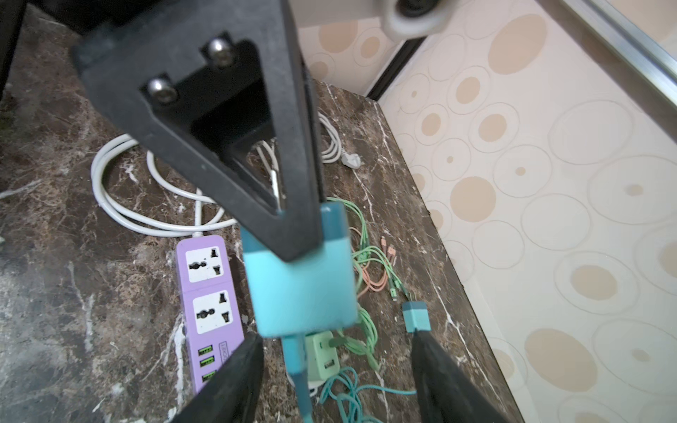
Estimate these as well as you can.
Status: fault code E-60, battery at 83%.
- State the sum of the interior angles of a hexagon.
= 720 degrees
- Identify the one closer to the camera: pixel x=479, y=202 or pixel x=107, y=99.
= pixel x=107, y=99
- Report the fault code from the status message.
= E-60
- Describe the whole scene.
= A dark gripper is in front of a light blue block, above a brown marbled surface. A purple power strip, a white cord and tangled green cables lie on the surface. Behind them is a pale wall patterned with circles and ovals.
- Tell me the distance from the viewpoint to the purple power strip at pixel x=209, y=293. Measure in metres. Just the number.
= 0.255
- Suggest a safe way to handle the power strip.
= Unplug it first and keep it dry.
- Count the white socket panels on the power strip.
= There are two white socket panels.
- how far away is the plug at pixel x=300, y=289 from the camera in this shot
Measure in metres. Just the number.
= 0.088
